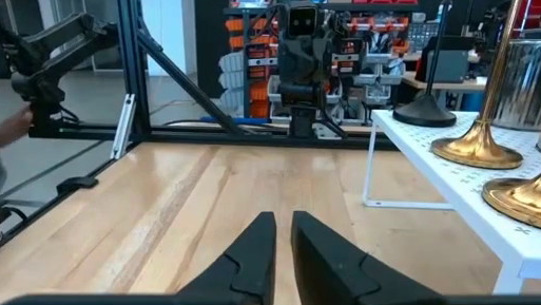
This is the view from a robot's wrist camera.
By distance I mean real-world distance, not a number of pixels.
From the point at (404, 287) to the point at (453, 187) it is 8 inches.
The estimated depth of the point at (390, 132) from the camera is 15 inches.
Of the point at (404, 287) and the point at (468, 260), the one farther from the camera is the point at (468, 260).
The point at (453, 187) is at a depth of 9 inches.
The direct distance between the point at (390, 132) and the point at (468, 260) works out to 7 inches.
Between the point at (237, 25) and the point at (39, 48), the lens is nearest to the point at (39, 48).
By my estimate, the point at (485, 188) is 9 inches from the camera.
